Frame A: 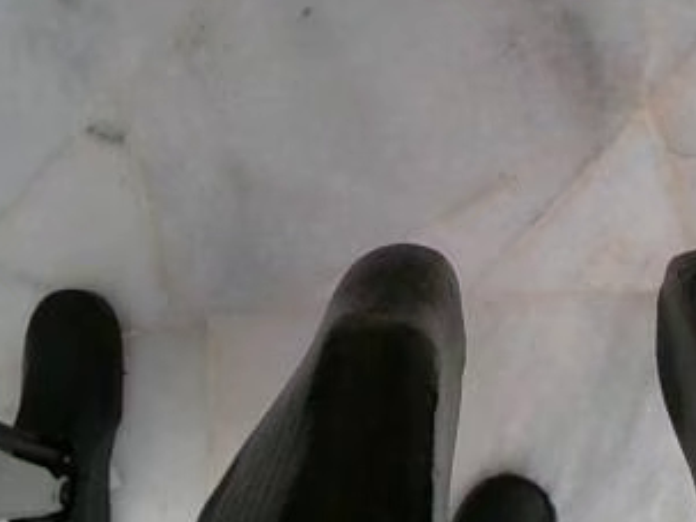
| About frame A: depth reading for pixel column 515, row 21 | 70.7 cm. |
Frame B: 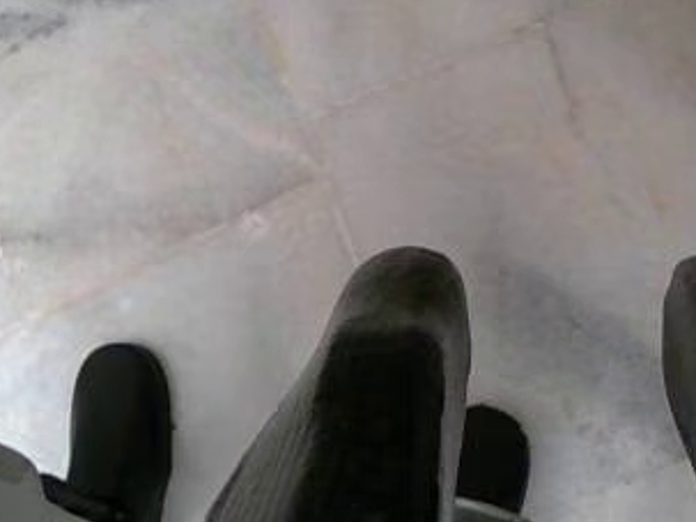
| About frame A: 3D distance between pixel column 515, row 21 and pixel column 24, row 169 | 40.5 cm. |
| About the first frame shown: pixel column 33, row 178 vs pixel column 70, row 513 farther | Pixel column 33, row 178. |
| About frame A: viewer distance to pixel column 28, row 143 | 75.9 cm. |
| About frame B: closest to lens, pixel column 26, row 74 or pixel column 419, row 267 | Pixel column 419, row 267. |
